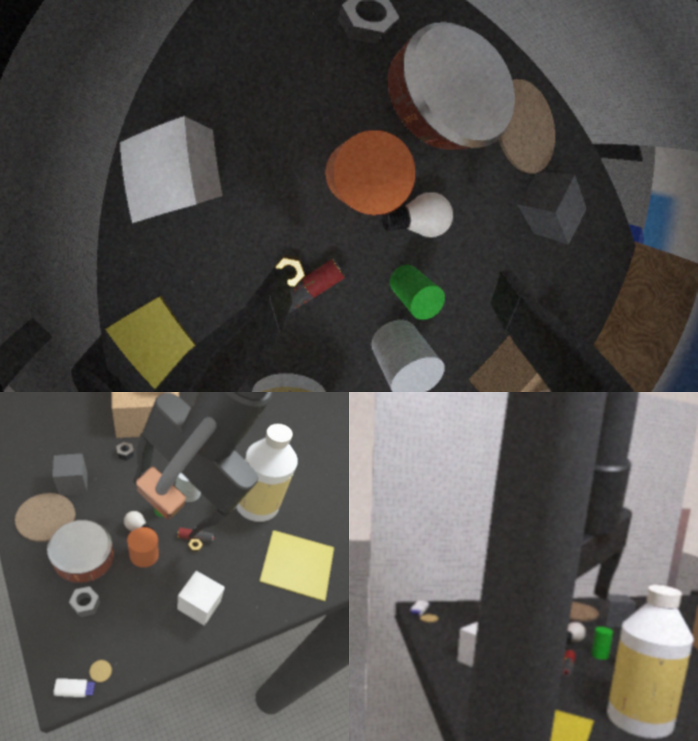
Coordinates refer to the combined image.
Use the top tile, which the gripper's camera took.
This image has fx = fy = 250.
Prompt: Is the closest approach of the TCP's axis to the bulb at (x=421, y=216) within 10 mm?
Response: no

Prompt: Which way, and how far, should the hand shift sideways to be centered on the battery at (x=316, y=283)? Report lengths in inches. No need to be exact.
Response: For the battery at (x=316, y=283): 2 in to the left.

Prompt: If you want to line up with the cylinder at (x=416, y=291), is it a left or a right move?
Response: Right, I think.

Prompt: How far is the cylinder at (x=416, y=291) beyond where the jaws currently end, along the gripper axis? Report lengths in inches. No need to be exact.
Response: Around 1 in to go.

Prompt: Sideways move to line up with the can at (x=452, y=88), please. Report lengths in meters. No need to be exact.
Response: 0.03 m to the right or so.

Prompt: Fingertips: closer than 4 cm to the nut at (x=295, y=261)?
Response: no

